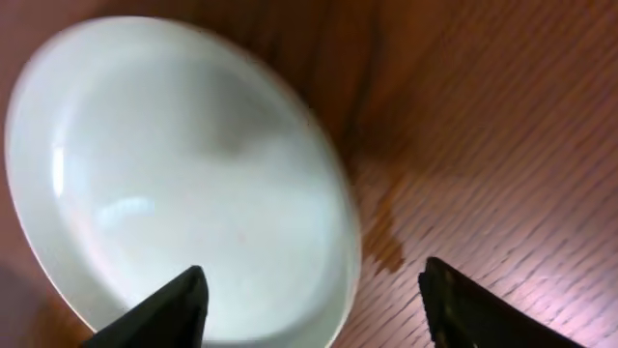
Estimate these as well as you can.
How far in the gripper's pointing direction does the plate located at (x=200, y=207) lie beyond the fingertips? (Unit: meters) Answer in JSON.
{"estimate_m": 0.057}
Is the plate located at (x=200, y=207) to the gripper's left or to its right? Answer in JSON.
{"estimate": "left"}
